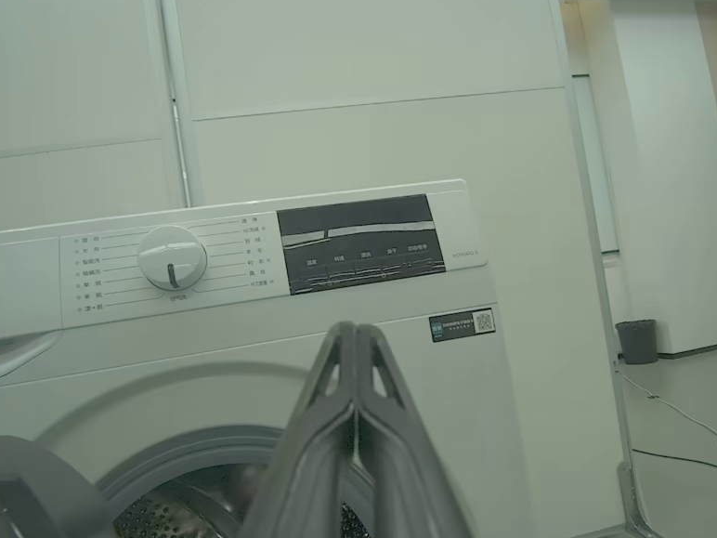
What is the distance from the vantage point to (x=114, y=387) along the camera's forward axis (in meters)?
0.378

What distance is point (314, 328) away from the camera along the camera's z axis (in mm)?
392

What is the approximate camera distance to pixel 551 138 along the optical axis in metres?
1.020

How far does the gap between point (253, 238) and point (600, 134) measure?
11.234 feet

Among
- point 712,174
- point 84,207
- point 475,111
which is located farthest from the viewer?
point 712,174

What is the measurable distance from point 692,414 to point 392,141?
6.189 feet

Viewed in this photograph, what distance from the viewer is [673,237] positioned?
2947 mm

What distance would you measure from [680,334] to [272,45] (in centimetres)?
316.2

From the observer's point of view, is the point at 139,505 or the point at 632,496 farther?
the point at 632,496

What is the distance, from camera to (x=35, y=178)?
793mm

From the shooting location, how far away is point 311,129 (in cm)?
92.7

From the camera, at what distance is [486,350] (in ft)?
1.370

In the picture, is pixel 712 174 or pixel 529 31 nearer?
pixel 529 31

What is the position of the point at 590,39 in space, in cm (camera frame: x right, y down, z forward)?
(160.7, -159.2, 316.3)

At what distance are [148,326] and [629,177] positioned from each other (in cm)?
336.2

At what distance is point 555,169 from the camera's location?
1.022 metres

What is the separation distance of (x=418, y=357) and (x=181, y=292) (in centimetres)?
21.3

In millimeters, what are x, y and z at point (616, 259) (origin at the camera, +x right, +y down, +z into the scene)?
(1807, -63, 3150)

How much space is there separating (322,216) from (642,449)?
1.793m

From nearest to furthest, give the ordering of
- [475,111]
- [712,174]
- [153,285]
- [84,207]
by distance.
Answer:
1. [153,285]
2. [84,207]
3. [475,111]
4. [712,174]

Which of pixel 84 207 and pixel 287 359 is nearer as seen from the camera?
pixel 287 359

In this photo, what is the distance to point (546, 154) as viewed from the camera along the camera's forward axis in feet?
3.341

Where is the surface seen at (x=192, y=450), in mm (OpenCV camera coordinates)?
(-146, 161, 393)
